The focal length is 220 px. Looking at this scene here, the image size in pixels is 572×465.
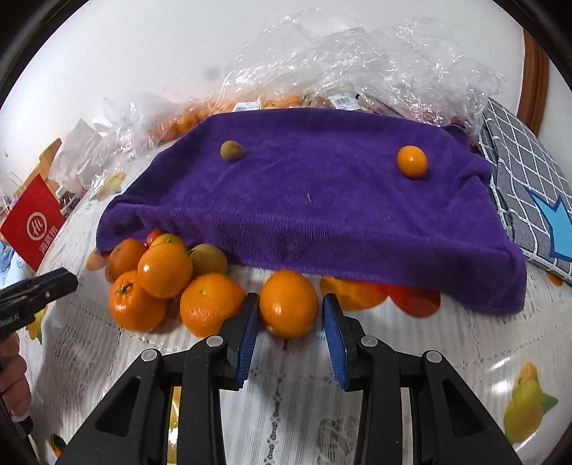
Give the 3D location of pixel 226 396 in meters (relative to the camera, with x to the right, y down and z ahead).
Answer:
(-0.035, 0.084, 0.096)

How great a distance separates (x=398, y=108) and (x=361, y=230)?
261 millimetres

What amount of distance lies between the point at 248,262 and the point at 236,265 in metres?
0.011

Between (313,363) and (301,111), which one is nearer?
(313,363)

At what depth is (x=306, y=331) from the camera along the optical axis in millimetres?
107

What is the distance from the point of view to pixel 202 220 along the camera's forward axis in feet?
0.429

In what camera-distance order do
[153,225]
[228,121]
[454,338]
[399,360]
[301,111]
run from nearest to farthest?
[399,360] → [454,338] → [153,225] → [301,111] → [228,121]

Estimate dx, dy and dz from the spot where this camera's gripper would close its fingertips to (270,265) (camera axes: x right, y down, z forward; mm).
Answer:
(-14, -22, 12)

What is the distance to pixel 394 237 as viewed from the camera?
10.7 centimetres

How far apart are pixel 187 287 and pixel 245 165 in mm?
153

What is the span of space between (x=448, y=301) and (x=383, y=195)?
0.331 ft

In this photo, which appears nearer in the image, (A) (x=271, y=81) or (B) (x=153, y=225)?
(B) (x=153, y=225)

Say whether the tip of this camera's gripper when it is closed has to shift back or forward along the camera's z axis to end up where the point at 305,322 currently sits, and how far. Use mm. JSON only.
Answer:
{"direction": "back", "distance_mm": 26}

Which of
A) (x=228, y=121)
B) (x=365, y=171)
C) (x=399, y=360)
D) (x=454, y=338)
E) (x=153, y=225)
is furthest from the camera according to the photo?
(x=228, y=121)

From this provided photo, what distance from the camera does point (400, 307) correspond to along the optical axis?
11.9 centimetres

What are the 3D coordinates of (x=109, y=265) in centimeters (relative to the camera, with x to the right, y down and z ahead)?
(-14.0, 1.7, 12.8)

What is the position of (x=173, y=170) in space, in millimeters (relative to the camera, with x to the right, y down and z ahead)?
(-134, -84, 217)

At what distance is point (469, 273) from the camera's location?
9.8 cm

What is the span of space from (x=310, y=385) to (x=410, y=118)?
0.332 m

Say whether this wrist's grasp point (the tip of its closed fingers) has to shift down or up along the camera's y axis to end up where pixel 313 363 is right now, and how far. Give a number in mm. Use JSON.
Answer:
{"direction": "down", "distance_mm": 28}

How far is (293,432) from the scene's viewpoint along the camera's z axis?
0.081m

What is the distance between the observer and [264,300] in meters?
0.107

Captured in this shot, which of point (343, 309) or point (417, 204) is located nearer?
point (343, 309)

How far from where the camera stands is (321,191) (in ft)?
0.600

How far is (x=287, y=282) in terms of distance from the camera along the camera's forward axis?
4.24 inches

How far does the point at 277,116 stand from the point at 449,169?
0.715 ft

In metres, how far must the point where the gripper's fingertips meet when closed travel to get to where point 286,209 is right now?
0.076
